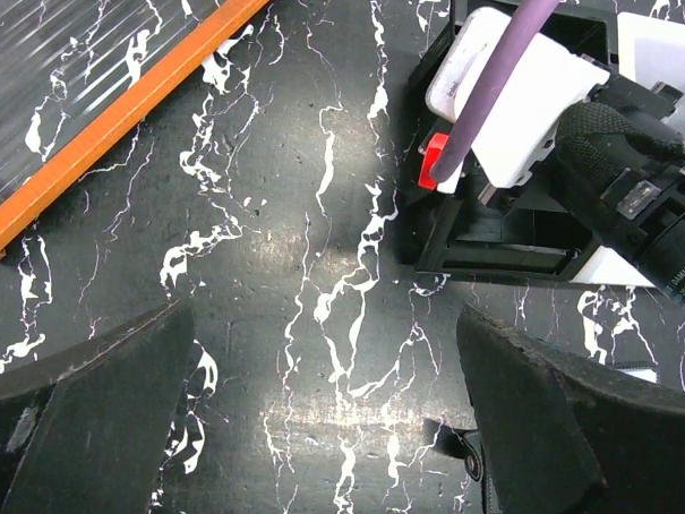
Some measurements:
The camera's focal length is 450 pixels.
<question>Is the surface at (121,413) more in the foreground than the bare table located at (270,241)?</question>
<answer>Yes</answer>
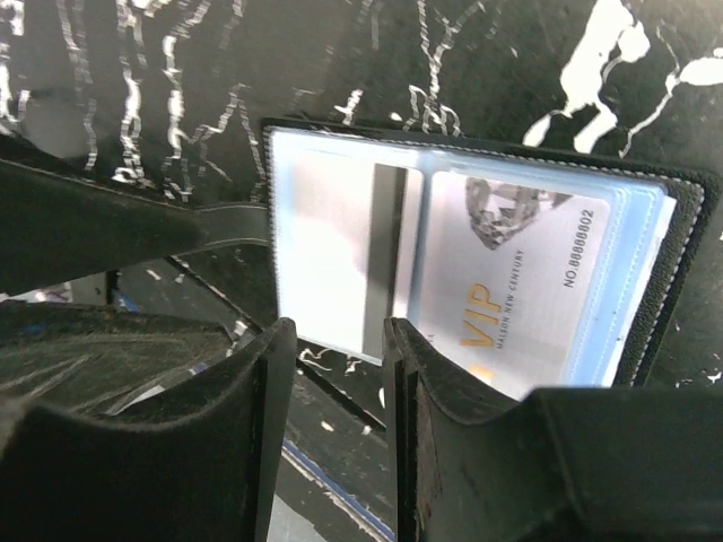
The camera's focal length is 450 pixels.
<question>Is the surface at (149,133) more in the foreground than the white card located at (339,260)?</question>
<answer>No</answer>
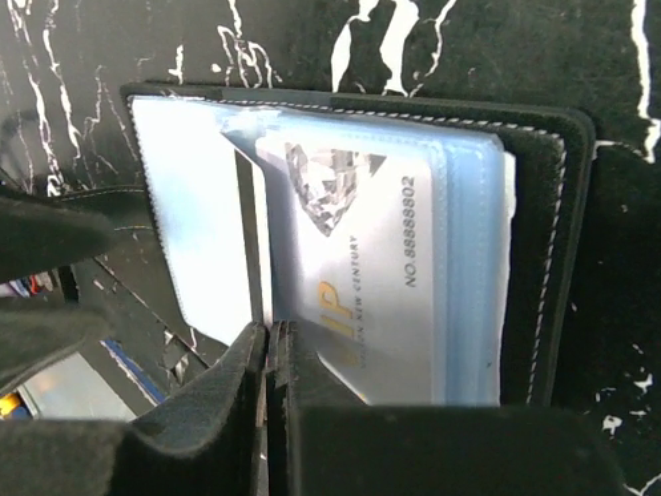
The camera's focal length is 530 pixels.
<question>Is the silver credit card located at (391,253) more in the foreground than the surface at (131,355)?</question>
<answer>Yes</answer>
